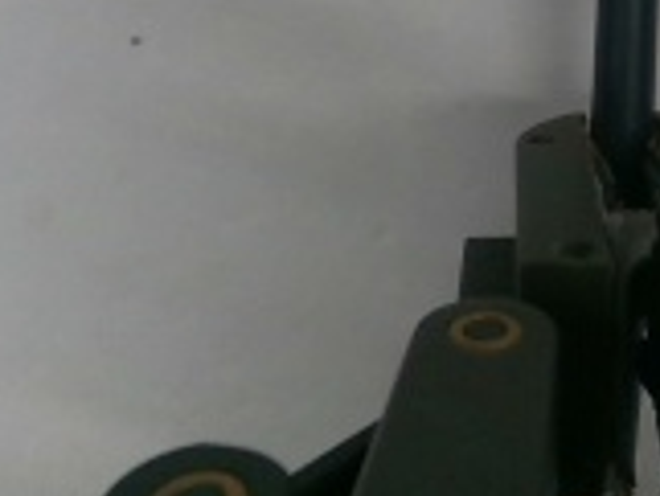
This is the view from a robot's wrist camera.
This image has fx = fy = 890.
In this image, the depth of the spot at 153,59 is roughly 4.8 in.
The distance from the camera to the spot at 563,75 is 4.1 in.
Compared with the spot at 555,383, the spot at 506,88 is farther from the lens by 1.8 in.
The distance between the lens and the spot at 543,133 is 4.2 in.
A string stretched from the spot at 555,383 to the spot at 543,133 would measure 1.9 in.
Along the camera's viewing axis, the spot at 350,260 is 5.0 in out.
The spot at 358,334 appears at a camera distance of 5.1 in.
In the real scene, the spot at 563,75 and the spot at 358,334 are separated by 1.9 in, point to point.
